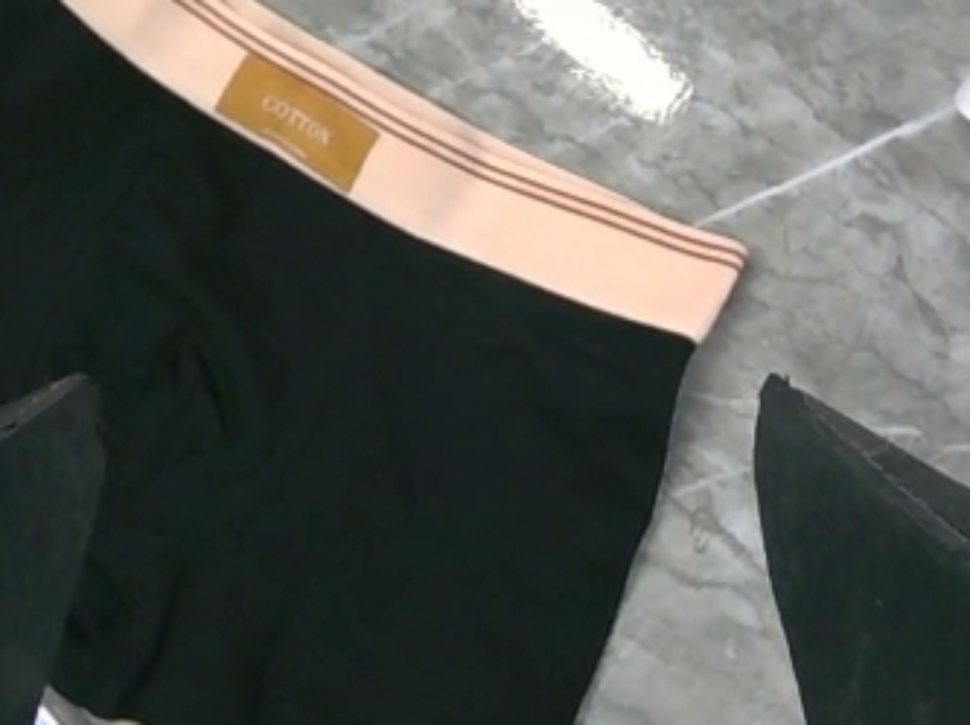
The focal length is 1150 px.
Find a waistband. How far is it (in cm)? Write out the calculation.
Location: (281, 85)
Edges: (310, 177), (370, 71)
Size in the image = sqrt((370 - 310)^2 + (177 - 71)^2) = 122 px
Actual size ≈ 4.0 cm
Depth = focal length * actual size / size in the image = 1150 * 4.0 / 122 = 37.7 cm
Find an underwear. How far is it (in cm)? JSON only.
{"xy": [385, 347], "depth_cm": 37.3}
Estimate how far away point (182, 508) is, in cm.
38.4
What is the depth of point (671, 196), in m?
0.361
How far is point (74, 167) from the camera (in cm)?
39.9
